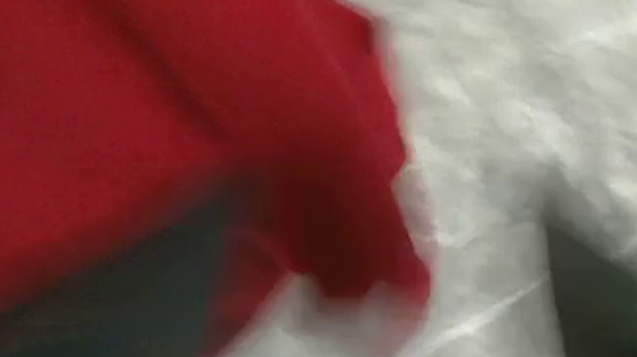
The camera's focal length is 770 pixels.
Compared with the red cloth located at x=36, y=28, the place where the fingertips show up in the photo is lower.
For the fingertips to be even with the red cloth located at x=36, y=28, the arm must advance 4.1 cm.
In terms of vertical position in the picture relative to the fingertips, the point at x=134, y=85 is further up.
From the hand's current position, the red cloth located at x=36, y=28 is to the left.
